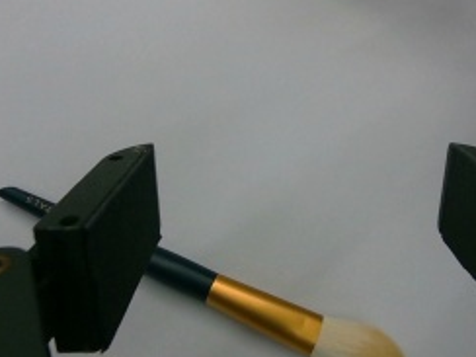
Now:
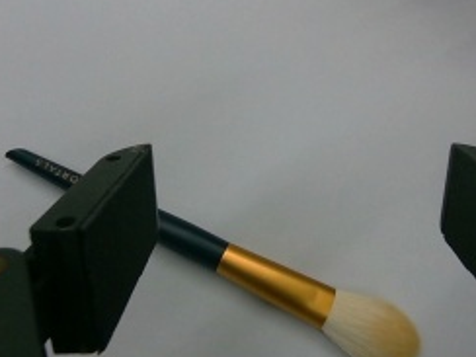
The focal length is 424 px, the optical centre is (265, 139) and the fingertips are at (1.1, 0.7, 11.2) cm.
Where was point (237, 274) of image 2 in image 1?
[225, 304]
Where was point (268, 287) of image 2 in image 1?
[256, 316]
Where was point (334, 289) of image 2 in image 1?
[321, 316]
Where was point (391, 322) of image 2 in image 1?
[378, 348]
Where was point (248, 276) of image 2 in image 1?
[237, 305]
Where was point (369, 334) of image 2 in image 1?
out of view
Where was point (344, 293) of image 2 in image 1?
[331, 320]
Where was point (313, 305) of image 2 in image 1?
[301, 332]
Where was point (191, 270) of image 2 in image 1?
[181, 301]
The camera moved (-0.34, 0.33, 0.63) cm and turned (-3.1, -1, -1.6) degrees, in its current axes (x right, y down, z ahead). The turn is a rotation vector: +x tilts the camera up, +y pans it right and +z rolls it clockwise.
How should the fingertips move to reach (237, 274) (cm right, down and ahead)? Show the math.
In image 1: (225, 304)
Lens distortion: small
With the camera's turn undone = (225, 304) rotated by (3.1, 1, 1.6) degrees = (229, 277)
Parallax in x = 229 - 237 = -8 px, too small to triangulate
Estimated depth ≈ 16.0 cm
Right of the camera = (x - centre x) · depth / focal length = (237 - 265) · 16.0 / 424 = -1.1 cm
Down from the camera = (y - centre y) · depth / focal length = (274 - 139) · 16.0 / 424 = 5.1 cm
From the fingertips = (right, down, depth) - fingertips = (-1.1, 5.1, 16.0) - (1.1, 0.7, 11.2) = (-2.2, 4.4, 4.8) cm
If I closed now, would that point be between the fingertips? no
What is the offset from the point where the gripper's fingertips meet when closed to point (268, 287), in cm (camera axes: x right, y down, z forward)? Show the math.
In image 1: (256, 316)
Lens distortion: small
With the camera's turn undone = (256, 316) rotated by (3.1, 1, 1.6) degrees = (259, 289)
Parallax in x = 259 - 268 = -9 px, too small to triangulate
Estimated depth ≈ 15.9 cm
Right of the camera = (x - centre x) · depth / focal length = (268 - 265) · 15.9 / 424 = 0.1 cm
Down from the camera = (y - centre y) · depth / focal length = (287 - 139) · 15.9 / 424 = 5.6 cm
From the fingertips = (right, down, depth) - fingertips = (0.1, 5.6, 15.9) - (1.1, 0.7, 11.2) = (-1.0, 4.9, 4.7) cm
If I closed now, would that point be between the fingertips? no
